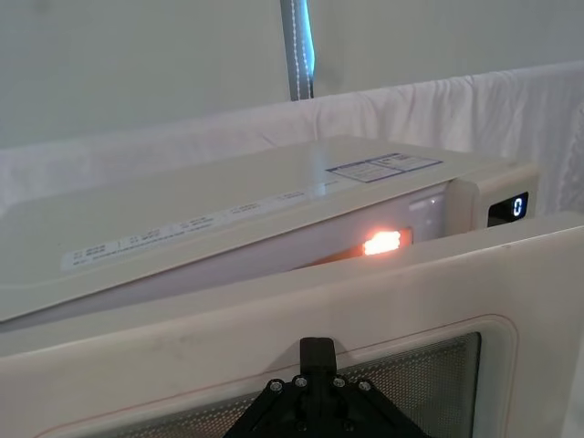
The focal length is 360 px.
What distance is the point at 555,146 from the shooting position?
0.87m

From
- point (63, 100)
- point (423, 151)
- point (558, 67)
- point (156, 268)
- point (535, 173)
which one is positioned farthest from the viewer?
point (558, 67)

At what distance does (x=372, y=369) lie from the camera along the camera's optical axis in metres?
0.18

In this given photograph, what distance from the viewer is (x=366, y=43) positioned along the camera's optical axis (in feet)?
2.85

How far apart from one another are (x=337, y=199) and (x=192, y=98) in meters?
0.57

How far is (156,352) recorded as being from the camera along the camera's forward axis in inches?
6.32

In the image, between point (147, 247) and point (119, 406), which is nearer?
point (119, 406)

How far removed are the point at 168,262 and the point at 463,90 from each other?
70.0 cm

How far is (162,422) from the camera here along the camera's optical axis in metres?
0.17

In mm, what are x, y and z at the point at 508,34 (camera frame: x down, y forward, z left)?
(-543, 1046, -625)

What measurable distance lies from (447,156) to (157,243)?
0.914 feet

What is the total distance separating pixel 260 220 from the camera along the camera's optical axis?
0.821 feet

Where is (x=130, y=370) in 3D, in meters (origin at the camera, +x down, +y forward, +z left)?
(0.067, 0.160, 0.073)

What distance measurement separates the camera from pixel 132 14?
0.66 m

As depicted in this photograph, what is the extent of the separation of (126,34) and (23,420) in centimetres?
69.5

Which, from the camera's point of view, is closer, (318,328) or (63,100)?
(318,328)

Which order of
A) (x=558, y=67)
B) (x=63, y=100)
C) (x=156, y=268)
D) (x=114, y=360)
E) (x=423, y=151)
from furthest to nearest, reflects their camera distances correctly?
(x=558, y=67)
(x=63, y=100)
(x=423, y=151)
(x=156, y=268)
(x=114, y=360)

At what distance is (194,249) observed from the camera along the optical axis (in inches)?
8.53

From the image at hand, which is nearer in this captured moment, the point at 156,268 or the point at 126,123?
the point at 156,268

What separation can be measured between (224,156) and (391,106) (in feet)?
1.03

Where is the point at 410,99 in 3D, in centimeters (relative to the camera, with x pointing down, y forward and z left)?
(-21.9, 65.8, -21.1)

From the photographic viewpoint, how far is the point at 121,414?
162 mm

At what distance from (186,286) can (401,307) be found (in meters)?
0.12
